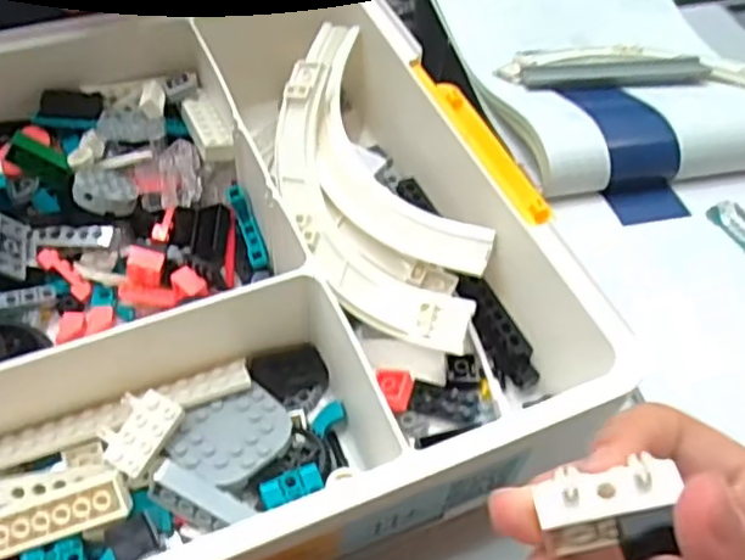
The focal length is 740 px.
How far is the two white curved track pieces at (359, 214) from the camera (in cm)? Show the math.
Opposite edges: (287, 81), (464, 350)
Actual span ≈ 16.8 cm
Span in the image = √((464 - 287)² + (350 - 81)²) = 322 px
Distance from the camera = focal length · actual span / span in the image = 740 · 16.8 / 322 = 38.6 cm
